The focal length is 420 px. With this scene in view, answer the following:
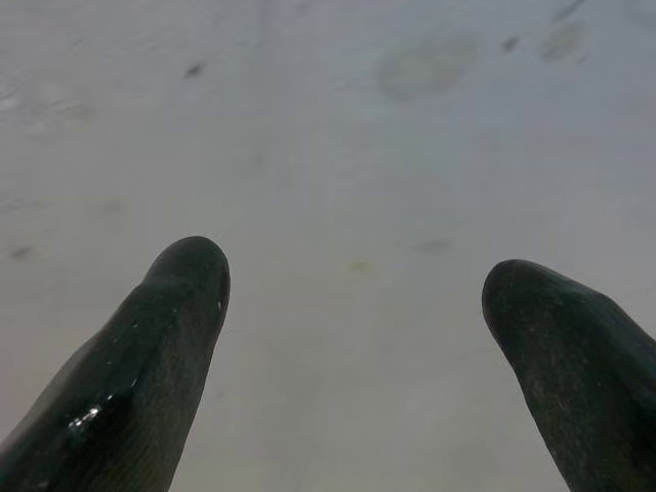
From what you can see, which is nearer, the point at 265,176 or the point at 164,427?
the point at 164,427

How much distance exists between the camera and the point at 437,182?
0.366m

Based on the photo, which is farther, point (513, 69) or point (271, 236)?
point (271, 236)

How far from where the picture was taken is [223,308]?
0.099 metres

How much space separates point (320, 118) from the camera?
328 millimetres

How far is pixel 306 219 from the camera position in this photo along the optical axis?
0.377 meters

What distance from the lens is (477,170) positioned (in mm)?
363

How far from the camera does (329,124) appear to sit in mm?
331

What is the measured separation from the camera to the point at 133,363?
0.060 m

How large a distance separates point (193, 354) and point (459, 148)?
0.321 m

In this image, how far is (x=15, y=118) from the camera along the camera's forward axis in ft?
1.025

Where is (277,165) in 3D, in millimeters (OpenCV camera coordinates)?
(-46, -68, 346)

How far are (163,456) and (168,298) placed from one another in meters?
0.026

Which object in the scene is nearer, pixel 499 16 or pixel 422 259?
pixel 499 16

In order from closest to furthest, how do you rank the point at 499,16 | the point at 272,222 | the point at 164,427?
the point at 164,427
the point at 499,16
the point at 272,222

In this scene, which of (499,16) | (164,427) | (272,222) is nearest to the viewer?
(164,427)

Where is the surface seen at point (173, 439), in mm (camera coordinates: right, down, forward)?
(-27, 33, 71)

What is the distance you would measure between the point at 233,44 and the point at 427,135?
165 millimetres

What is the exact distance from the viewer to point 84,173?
340 mm

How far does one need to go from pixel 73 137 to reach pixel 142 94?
6.9cm

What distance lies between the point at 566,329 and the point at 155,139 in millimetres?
329

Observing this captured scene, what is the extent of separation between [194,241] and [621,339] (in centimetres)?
8.5

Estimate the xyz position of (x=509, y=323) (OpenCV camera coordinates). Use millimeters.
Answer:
(39, 17, 91)
